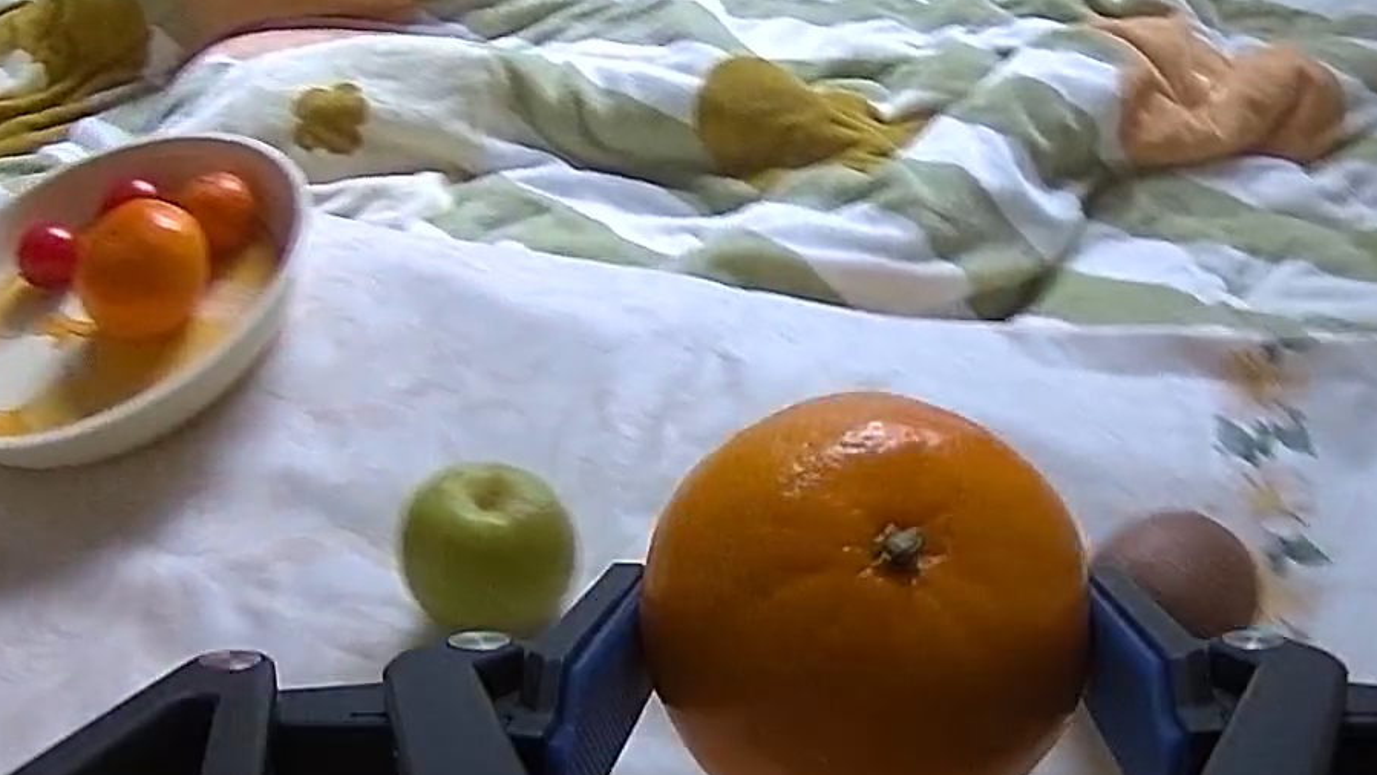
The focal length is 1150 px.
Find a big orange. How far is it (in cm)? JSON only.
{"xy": [863, 595], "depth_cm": 11.1}
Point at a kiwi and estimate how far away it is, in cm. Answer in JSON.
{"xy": [1187, 561], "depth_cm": 29.3}
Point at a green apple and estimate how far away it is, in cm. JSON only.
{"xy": [489, 547], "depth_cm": 28.5}
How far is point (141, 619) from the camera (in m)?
0.30
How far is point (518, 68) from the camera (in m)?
0.81
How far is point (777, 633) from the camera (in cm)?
11.1
